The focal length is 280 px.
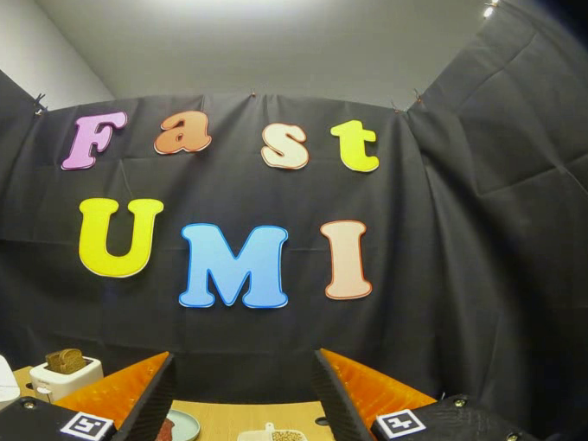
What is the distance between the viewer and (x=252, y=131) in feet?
3.454

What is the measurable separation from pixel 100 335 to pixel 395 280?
1042mm

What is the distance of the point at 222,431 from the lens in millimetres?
454

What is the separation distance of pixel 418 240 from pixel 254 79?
7.405 ft

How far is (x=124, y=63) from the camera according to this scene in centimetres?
194.6

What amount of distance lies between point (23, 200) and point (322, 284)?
125.0 cm

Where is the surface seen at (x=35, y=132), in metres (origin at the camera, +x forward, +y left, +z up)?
(0.824, 1.199, 0.531)

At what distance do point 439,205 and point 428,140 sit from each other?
367 mm

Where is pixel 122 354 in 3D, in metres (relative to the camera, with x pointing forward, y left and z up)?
(0.670, 0.541, -0.499)

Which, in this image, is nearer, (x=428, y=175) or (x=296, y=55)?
(x=428, y=175)

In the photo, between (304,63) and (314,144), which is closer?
(314,144)

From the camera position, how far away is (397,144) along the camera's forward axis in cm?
116.1

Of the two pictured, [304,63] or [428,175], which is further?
[304,63]

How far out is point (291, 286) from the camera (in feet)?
2.816

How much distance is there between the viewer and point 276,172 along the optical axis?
999 millimetres

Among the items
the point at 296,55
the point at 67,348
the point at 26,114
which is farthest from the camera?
the point at 296,55

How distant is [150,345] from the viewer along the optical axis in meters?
0.705

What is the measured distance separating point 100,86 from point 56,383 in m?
3.121

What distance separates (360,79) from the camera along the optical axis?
2.218 metres

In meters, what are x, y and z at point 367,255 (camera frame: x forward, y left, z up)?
(0.944, -0.263, -0.134)

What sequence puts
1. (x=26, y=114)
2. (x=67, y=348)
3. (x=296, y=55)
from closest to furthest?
(x=67, y=348), (x=26, y=114), (x=296, y=55)

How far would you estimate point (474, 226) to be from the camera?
0.799 m

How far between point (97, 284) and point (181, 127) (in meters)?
0.759
